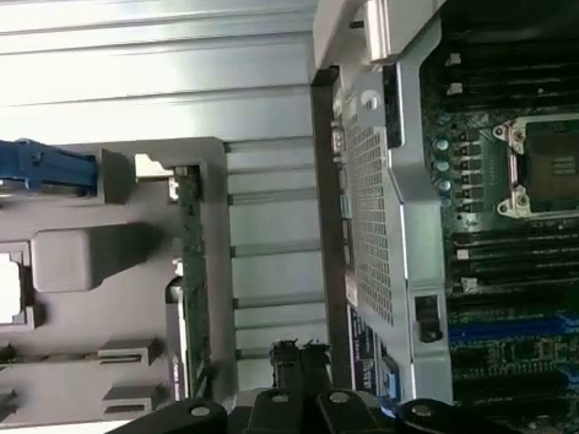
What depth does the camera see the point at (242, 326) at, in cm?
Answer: That's 37 centimetres.
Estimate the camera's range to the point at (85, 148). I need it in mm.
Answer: 339 millimetres, roughly.
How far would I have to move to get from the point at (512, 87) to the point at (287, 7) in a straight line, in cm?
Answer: 18 centimetres
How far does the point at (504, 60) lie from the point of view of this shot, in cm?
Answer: Estimated at 35 centimetres.
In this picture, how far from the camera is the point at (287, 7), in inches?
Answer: Close to 14 inches.
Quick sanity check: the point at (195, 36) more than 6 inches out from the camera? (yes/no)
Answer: Yes.
